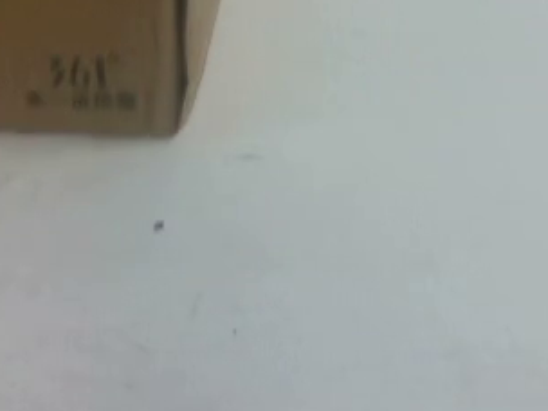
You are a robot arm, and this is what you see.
In this photo, of point (29, 107) and point (383, 300), the one closer to the camera is point (383, 300).
In this image, the depth of point (438, 285) is roughly 33.4 cm.
Straight-line distance, point (383, 300) to point (307, 285): 2.3 cm.
In camera coordinates, point (300, 136) has a depth of 39.5 cm.
The depth of point (307, 285) is 33.2 cm.
The depth of point (71, 255) is 34.1 cm.
Point (456, 211) is at a depth of 36.3 cm.
The Euclidean distance from point (438, 285) to point (29, 107) measures 15.7 cm.
